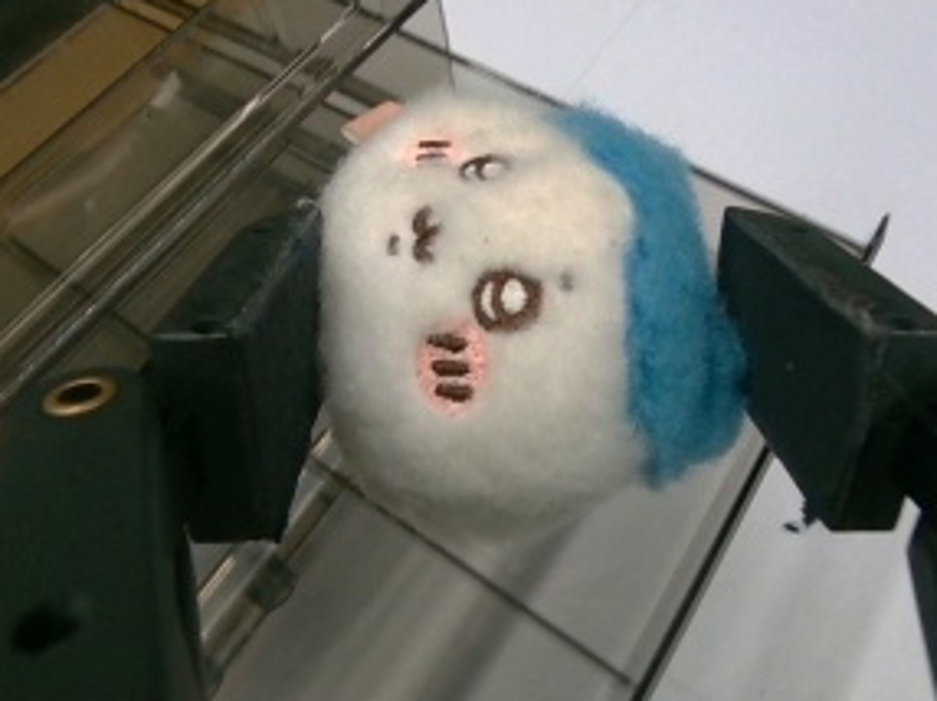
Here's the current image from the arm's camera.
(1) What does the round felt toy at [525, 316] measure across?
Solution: Around 5.5 cm across.
